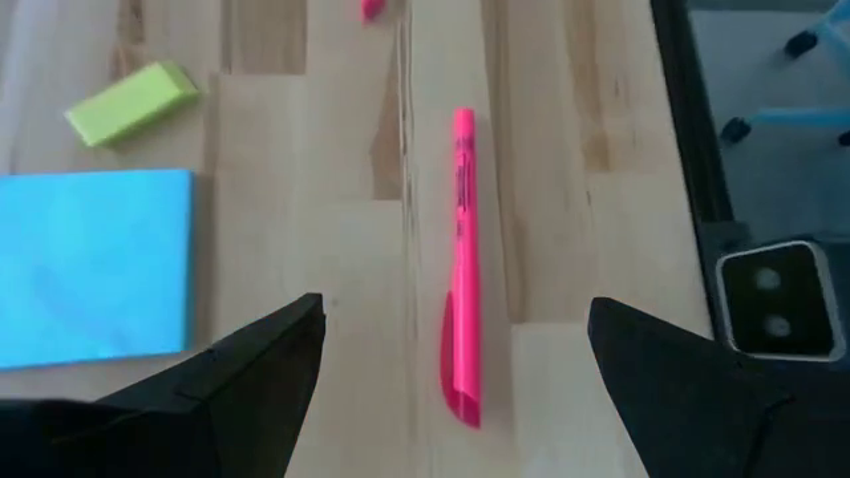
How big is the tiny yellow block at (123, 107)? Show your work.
Physical size ≈ 5.1 cm
Edges: (79, 132), (185, 74)
Apparent size = √((185 − 79)² + (132 − 74)²) = 121 px
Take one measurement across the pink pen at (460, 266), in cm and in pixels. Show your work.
Physical size ≈ 13.8 cm
Edges: (460, 109), (460, 418)
Apparent size = 418 − 109 = 309 px
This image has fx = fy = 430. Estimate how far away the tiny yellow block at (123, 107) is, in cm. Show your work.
Depth = focal length × physical size / apparent size = 430 × 5.1 / 121 = 18.1 cm
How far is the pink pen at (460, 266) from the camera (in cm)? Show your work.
Depth = focal length × physical size / apparent size = 430 × 13.8 / 309 = 19.2 cm
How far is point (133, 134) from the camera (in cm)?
19.0
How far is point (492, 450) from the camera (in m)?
0.176
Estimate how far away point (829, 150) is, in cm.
120.5
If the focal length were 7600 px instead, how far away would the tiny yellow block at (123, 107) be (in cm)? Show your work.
Depth = focal length × physical size / apparent size = 7600 × 5.1 / 121 = 320.3 cm
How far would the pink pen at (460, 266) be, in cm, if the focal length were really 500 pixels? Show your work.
Depth = focal length × physical size / apparent size = 500 × 13.8 / 309 = 22.3 cm
